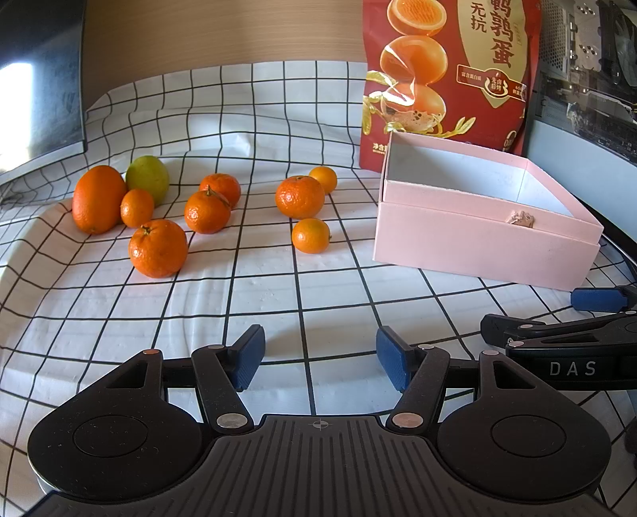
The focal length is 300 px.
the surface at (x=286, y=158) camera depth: 15 in
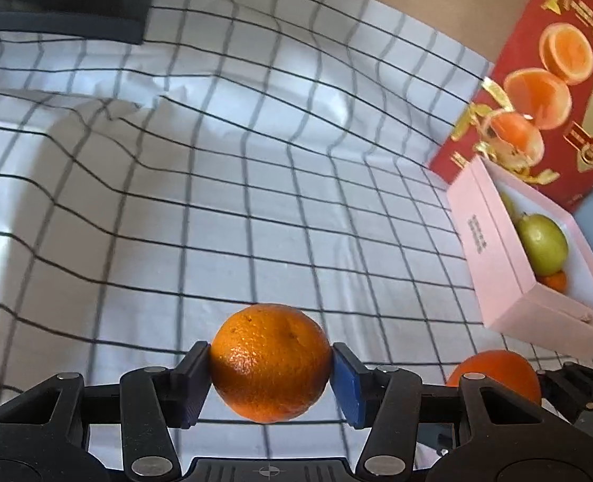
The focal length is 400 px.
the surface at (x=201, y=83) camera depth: 13 in
